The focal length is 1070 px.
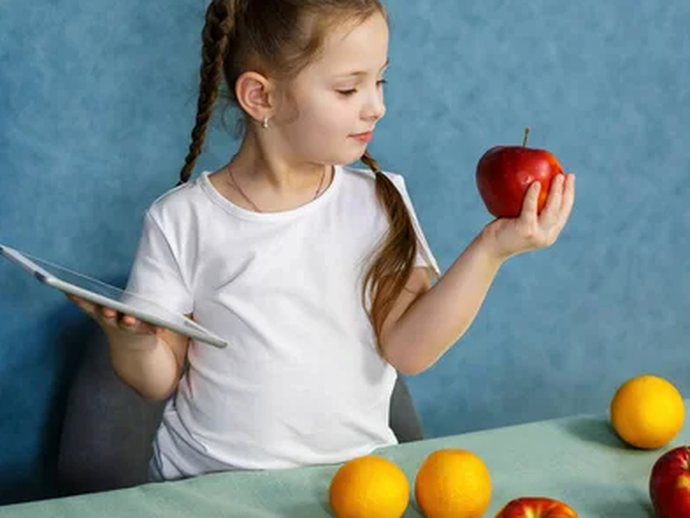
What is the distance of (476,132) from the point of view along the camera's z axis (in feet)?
7.01

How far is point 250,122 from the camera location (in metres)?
1.52

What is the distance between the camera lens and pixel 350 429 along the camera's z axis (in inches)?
59.6

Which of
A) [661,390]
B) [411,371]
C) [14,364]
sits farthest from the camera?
[14,364]

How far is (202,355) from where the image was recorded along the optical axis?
1.51 meters

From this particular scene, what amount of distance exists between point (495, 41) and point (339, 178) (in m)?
0.72

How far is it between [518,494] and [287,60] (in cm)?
63

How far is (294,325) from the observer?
1484 mm

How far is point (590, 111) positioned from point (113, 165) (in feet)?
3.31

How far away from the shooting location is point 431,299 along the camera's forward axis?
1.41m

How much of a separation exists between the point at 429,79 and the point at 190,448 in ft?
2.98

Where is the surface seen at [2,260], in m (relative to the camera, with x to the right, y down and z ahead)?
(-0.58, 0.00, 1.80)

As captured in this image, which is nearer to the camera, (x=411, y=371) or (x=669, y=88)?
(x=411, y=371)

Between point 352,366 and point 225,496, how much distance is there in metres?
0.40

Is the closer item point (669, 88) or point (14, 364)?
point (14, 364)

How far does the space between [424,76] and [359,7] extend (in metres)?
0.66

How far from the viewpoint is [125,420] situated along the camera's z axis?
1714 millimetres

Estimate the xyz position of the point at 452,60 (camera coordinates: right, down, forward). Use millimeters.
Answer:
(208, -385, 2086)

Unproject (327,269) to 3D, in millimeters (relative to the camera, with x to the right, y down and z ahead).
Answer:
(-25, 15, 1497)

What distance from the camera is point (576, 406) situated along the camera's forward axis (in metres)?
2.43

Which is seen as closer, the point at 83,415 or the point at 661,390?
the point at 661,390

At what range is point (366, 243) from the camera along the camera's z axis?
4.96ft

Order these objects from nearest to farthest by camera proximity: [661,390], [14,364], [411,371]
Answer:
[661,390], [411,371], [14,364]
